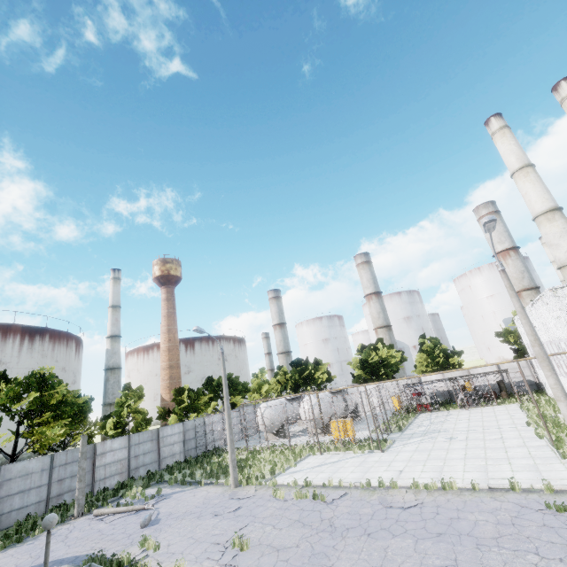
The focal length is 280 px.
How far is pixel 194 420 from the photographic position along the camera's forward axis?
3158cm

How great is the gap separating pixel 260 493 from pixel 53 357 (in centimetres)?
8539

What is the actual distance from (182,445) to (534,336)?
1228 inches

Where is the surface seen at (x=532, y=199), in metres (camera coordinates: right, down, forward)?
(28.53, -9.58, 32.44)

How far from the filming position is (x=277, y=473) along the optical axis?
18859mm

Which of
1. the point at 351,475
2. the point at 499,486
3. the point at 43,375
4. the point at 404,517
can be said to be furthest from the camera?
the point at 43,375

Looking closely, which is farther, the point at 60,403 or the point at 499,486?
the point at 60,403

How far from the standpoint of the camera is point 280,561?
9.55 meters

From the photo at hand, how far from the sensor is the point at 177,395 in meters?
34.6

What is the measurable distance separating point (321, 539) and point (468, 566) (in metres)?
4.79

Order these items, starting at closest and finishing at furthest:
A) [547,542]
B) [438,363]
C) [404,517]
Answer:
[547,542]
[404,517]
[438,363]

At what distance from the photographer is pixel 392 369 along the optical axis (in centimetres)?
4397

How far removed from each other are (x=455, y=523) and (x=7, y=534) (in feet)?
76.6

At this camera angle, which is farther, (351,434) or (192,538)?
(351,434)

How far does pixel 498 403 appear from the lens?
93.1ft

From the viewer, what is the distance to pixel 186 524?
1391cm

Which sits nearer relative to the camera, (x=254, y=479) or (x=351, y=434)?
(x=254, y=479)

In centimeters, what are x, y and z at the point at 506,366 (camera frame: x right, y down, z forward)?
(2591, 963, 3297)

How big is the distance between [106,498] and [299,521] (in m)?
16.3

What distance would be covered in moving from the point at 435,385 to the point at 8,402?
42.5 meters

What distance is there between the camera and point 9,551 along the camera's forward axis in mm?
14531

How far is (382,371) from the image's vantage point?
43312mm

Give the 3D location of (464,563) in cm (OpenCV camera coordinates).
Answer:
(507, 781, 793)
